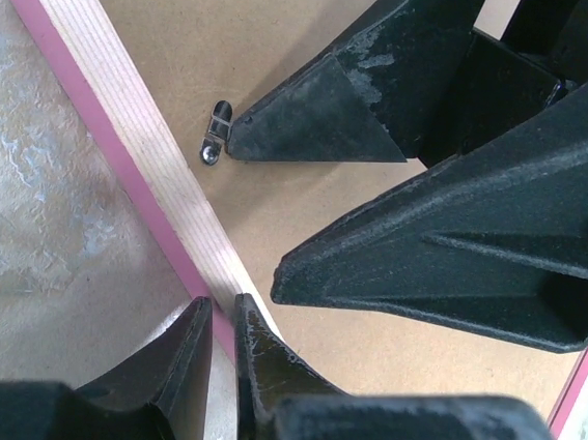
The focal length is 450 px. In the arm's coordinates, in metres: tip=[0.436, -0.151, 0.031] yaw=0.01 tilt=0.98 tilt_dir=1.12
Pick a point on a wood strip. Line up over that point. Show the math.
Wood strip: pixel (58, 7)
Where the gripper would land: (197, 297)
Gap right in the picture ≈ -0.053 m
Gap up in the picture ≈ 0.083 m
Picture right, in the arm's axes = (cos(yaw), sin(yaw)) = (cos(0.01), sin(0.01)) = (1.000, 0.010)
Picture up, in the arm's axes = (-sin(yaw), cos(yaw)) = (-0.010, 1.000)
Move = gap right · picture right + gap up · picture up = -0.053 · (1.000, 0.010) + 0.083 · (-0.010, 1.000) = (-0.054, 0.082) m
New position = tip + move = (0.436, -0.151) + (-0.054, 0.082) = (0.382, -0.069) m
Length of the move = √((-0.054)² + 0.082²) = 0.098 m
Lined up before moving (within 0.02 m)? 0.098 ≥ 0.02, so no
